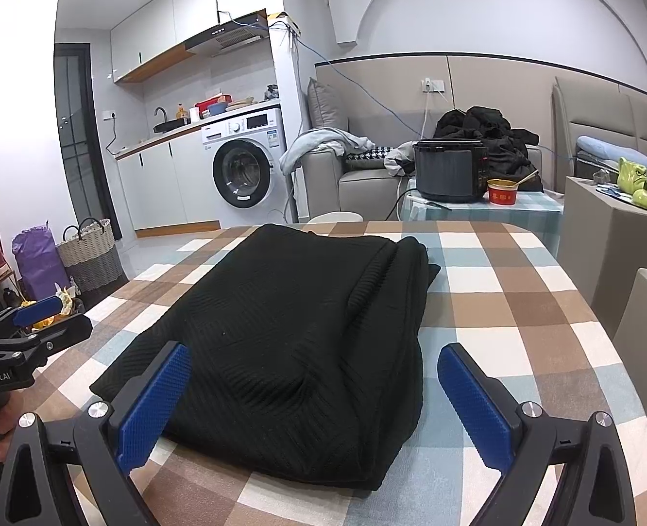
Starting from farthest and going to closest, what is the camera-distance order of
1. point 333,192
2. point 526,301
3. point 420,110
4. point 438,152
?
point 420,110 > point 333,192 > point 438,152 > point 526,301

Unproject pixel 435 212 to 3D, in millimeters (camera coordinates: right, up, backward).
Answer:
(424, 192, -1063)

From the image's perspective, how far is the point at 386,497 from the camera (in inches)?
5.65

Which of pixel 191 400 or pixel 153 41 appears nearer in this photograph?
pixel 191 400

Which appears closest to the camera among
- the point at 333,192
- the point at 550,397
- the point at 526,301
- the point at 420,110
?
the point at 550,397

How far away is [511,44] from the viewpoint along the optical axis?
2041 millimetres

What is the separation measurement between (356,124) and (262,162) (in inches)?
44.57

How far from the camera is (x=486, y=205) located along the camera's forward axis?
1.024m

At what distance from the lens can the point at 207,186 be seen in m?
2.690

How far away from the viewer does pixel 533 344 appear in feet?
0.779

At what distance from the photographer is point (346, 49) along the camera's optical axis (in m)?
2.592

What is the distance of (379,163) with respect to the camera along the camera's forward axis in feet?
6.766

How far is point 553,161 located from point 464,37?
1608mm

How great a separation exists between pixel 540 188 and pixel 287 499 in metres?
1.653

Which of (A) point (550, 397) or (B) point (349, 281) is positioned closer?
(A) point (550, 397)

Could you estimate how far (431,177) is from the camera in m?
1.162

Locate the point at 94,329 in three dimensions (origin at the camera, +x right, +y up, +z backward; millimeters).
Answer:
(-344, -101, -344)

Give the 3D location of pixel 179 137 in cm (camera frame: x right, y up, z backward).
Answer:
(-143.9, 126.8, -256.1)

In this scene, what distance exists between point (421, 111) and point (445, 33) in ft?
3.269

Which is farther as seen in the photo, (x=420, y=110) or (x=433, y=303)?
(x=420, y=110)

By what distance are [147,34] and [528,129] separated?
14.630 feet

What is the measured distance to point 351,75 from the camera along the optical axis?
263.0 centimetres

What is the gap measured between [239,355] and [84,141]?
13.260 ft
